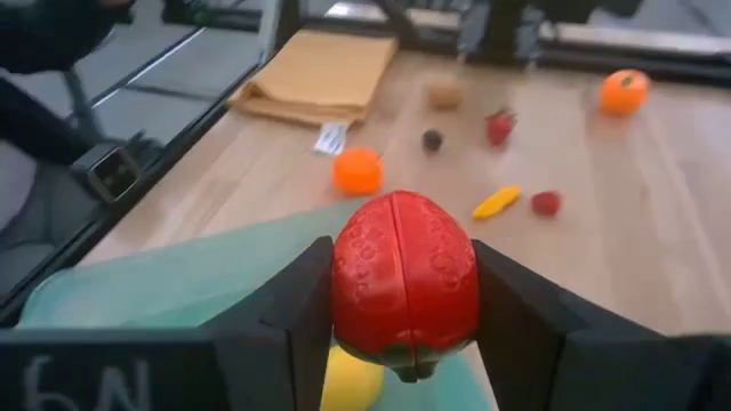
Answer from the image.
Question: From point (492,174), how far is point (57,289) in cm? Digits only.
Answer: 39.9

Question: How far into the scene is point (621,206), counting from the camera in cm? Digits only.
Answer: 37.5

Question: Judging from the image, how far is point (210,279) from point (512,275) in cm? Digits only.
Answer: 29.7

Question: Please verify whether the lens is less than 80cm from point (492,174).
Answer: yes

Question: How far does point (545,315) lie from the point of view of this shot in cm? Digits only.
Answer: 6.4

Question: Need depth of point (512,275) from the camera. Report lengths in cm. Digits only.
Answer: 8.1

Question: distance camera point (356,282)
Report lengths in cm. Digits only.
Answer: 8.3

